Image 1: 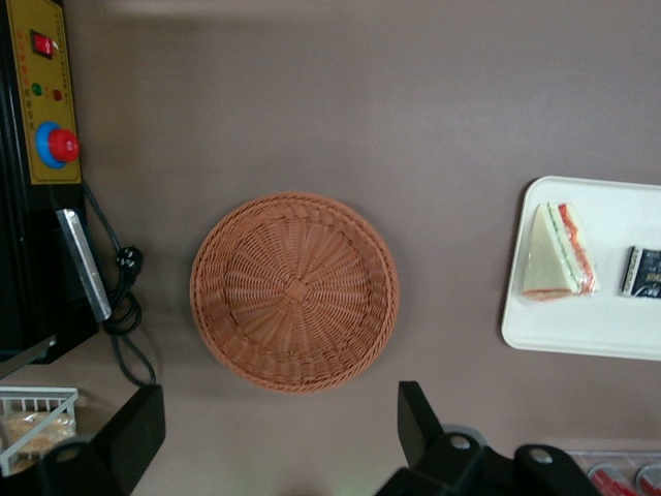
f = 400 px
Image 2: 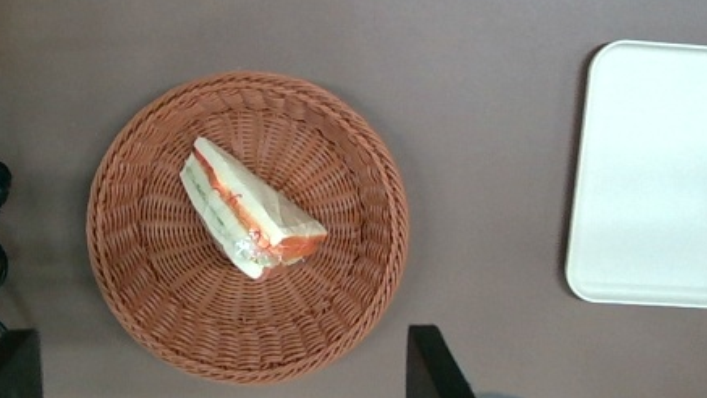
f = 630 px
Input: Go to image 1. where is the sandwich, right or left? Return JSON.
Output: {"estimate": "right"}
